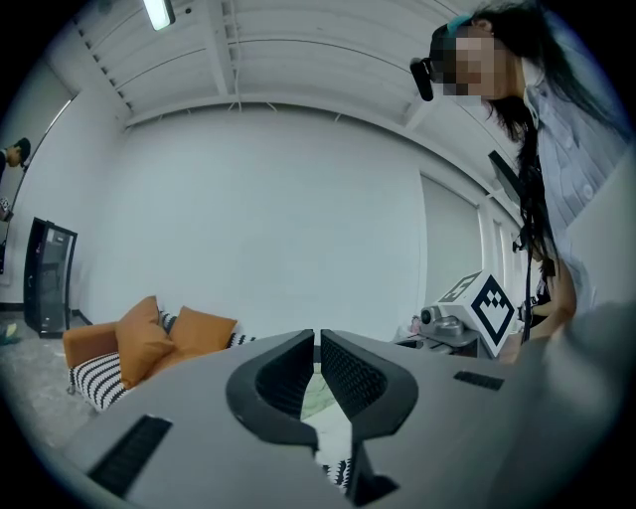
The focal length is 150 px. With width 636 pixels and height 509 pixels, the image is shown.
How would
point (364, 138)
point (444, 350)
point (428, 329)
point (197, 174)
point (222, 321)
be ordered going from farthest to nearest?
point (364, 138), point (197, 174), point (222, 321), point (428, 329), point (444, 350)

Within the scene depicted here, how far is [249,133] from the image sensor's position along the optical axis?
1.083 metres

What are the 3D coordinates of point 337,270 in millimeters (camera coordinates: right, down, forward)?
(136, 98, 1011)

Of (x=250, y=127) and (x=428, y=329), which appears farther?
(x=250, y=127)

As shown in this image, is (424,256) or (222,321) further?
(424,256)

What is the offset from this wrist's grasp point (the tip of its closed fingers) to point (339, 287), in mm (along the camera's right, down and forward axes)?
(141, 159, 888)

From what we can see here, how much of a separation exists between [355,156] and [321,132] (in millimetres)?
404

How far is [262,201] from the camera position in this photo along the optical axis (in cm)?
100.9

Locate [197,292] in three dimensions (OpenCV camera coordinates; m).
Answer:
(-0.827, 0.250, 0.858)

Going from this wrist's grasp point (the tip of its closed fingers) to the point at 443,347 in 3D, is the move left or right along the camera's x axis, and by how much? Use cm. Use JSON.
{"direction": "right", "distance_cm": 11.7}

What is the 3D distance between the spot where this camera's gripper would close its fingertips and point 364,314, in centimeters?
101.1

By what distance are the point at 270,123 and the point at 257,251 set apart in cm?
125.3

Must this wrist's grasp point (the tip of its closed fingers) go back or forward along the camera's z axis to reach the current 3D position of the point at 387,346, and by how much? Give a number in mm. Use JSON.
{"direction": "back", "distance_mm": 31}

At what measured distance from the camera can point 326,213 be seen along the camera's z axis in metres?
1.059

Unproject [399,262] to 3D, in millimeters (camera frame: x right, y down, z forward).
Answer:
(649, 50, 1090)

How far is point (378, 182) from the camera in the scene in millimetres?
1170

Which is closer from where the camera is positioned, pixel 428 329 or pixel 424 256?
pixel 428 329

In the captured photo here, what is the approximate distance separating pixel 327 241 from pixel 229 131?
1.421 m

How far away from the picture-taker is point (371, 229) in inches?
42.97

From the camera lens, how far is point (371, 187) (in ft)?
3.773

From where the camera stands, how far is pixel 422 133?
1.144 metres

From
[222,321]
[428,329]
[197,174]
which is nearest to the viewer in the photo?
[428,329]

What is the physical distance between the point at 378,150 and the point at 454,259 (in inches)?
57.50

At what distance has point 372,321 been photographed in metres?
1.000

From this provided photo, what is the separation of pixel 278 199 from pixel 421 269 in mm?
1279

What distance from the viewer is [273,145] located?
1.092m

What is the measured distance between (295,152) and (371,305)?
1357 mm
